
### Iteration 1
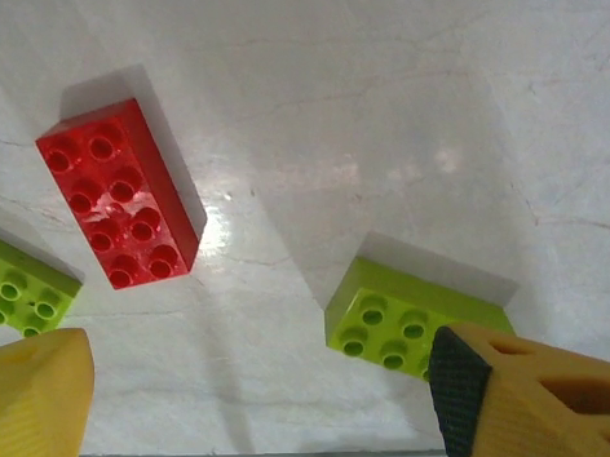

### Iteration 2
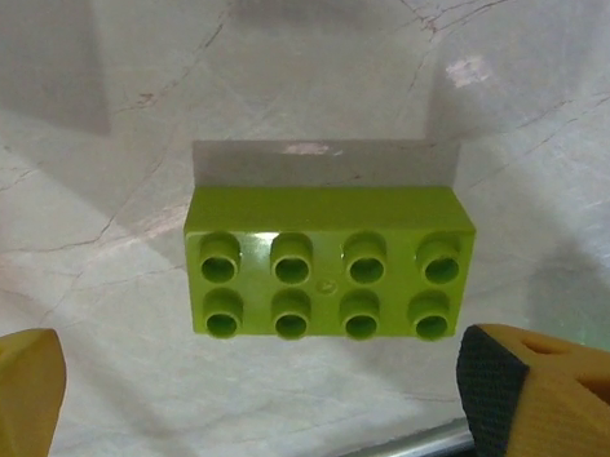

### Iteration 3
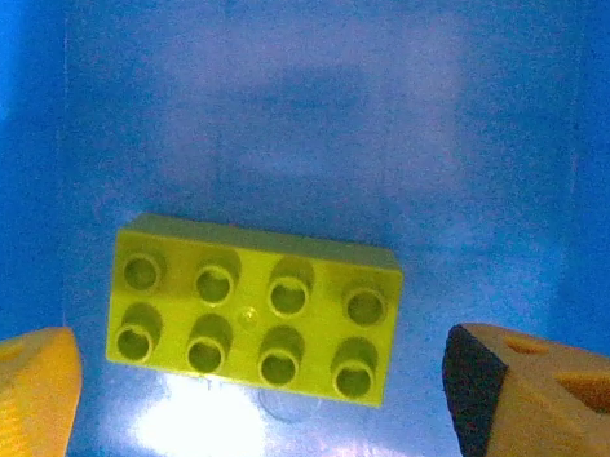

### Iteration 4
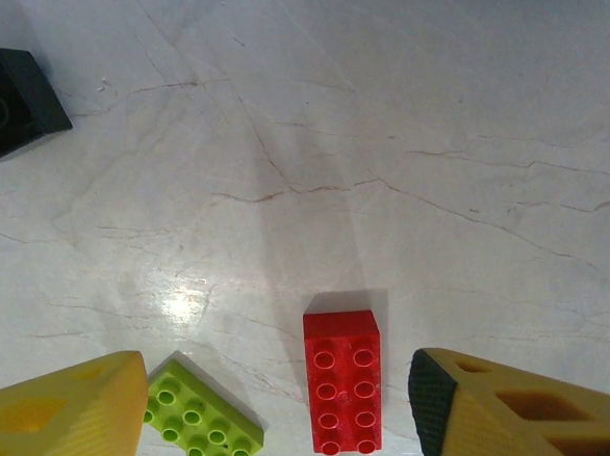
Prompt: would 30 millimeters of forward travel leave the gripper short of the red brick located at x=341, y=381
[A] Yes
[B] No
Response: A

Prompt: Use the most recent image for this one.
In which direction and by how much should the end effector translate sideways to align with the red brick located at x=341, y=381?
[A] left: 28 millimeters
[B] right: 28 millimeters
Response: B

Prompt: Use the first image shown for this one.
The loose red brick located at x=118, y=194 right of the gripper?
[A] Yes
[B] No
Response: B

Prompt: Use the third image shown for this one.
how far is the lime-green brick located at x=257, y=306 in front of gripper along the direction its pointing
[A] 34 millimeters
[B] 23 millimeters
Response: B

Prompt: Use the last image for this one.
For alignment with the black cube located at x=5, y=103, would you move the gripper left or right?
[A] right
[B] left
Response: B

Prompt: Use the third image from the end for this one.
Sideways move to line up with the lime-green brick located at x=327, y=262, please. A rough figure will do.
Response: Right: 15 millimeters

